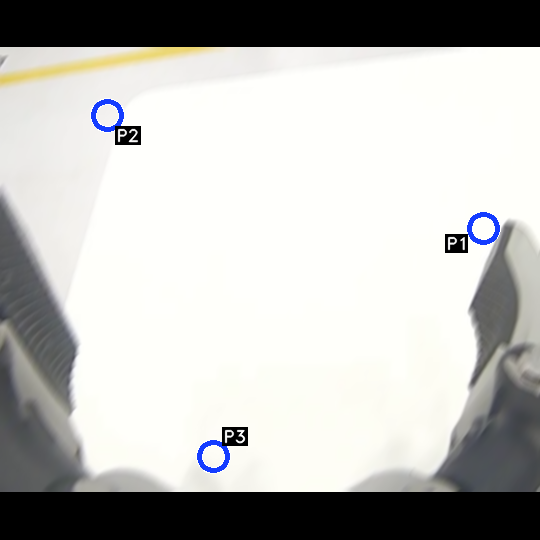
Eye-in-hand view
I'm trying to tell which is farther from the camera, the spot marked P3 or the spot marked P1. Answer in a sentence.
The spot marked P1 is further away.
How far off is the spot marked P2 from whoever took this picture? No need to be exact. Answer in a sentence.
Its depth is about 165 centimetres.
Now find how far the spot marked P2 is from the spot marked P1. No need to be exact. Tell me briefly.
~162 centimetres
